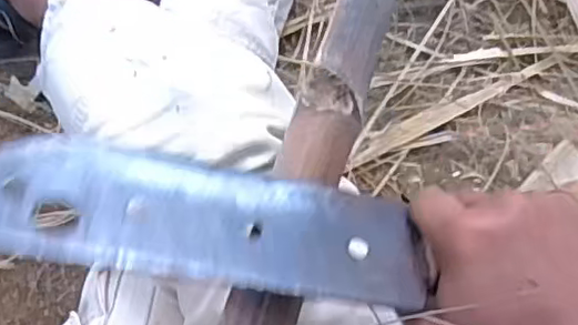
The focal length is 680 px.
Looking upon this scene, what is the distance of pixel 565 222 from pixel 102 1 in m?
0.433

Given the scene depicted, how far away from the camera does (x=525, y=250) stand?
29.7 cm

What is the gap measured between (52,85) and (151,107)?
13.9 centimetres

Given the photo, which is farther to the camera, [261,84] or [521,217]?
[261,84]

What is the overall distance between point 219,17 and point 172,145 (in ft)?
0.826

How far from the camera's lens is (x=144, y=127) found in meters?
0.467

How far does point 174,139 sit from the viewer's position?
44.3cm

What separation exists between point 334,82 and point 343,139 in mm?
32

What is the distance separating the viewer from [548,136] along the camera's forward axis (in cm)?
75.5

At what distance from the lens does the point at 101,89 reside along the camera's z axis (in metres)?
0.523

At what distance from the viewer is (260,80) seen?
1.563ft

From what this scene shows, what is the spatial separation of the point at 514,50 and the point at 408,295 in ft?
1.731

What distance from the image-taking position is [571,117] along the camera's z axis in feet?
2.489

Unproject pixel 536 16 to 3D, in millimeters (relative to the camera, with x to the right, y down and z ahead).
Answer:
(286, -169, 786)

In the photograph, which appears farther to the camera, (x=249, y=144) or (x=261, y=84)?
(x=261, y=84)

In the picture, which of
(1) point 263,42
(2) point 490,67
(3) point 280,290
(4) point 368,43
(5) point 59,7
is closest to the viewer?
(3) point 280,290

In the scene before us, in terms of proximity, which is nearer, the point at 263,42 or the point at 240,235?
the point at 240,235

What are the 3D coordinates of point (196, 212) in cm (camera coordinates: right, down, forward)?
(-4.2, 2.3, 30.9)

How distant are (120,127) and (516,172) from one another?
44.1 centimetres

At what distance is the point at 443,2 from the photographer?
778mm

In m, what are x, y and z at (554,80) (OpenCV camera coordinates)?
(0.298, -0.092, 0.762)

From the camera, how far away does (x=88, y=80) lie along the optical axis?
1.757 ft

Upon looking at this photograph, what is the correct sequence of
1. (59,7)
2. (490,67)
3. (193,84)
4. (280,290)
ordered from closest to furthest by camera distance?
(280,290)
(193,84)
(59,7)
(490,67)
